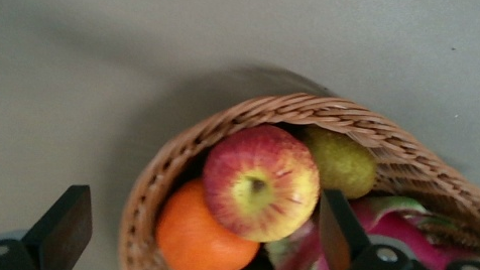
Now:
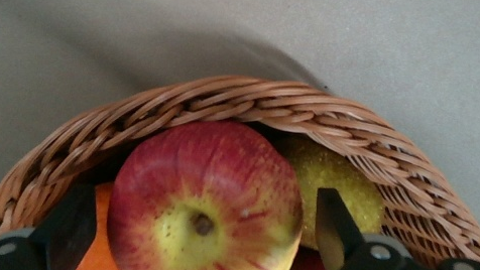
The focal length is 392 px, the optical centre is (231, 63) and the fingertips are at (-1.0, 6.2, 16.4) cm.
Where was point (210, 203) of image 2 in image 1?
[260, 172]
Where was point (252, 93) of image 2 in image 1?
[273, 105]
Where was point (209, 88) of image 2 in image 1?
[246, 108]
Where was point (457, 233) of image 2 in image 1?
[428, 169]
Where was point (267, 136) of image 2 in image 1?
[288, 129]
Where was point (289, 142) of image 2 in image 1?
[305, 130]
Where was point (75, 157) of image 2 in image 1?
[175, 165]
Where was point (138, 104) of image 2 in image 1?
[207, 126]
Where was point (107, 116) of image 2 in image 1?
[190, 137]
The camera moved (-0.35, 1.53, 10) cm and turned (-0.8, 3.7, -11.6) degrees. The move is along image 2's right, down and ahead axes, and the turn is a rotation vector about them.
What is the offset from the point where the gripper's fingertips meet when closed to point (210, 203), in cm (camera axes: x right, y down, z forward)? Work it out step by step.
Same point in image 1: (260, 172)
Lens distortion: small
Corrected for the turn = (260, 172) rotated by (0.8, -3.7, 11.6) degrees = (213, 167)
Parallax in y = 167 - 203 = -36 px
Pixels from centre = 167 - 63 = 104 px
Depth = (focal length × move down - pixels from centre × move ahead) / parallax = (392 × 1.53 - 104 × 10) / (-36) = (599.76 - 1040) / (-36) = -440.24 / (-36) = 12.2 cm
Right of the camera = (x - centre x) × depth / focal length = (210 - 231) × 12.2 / 392 = -0.7 cm
Down from the camera = (y - centre y) × depth / focal length = (203 - 63) × 12.2 / 392 = 4.4 cm
From the fingertips = (right, down, depth) - fingertips = (-0.7, 4.4, 12.2) - (-1.0, 6.2, 16.4) = (0.3, -1.8, -4.2) cm
Between the fingers? no
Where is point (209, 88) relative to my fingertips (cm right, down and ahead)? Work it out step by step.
Same point in image 1: (246, 108)
Lens distortion: small
Corrected for the turn = (246, 108) rotated by (0.8, -3.7, 11.6) degrees = (212, 102)
Parallax in y = 102 - 88 = 14 px
Pixels from centre = 102 - 63 = 39 px
Depth = (focal length × move down - pixels from centre × move ahead) / parallax = (392 × 1.53 - 39 × 10) / 14 = (599.76 - 390) / 14 = 209.76 / 14 = 15.0 cm
Right of the camera = (x - centre x) × depth / focal length = (209 - 231) × 15.0 / 392 = -0.8 cm
Down from the camera = (y - centre y) × depth / focal length = (88 - 63) × 15.0 / 392 = 1.0 cm
From the fingertips = (right, down, depth) - fingertips = (-0.8, 1.0, 15.0) - (-1.0, 6.2, 16.4) = (0.2, -5.2, -1.4) cm
Between the fingers? no
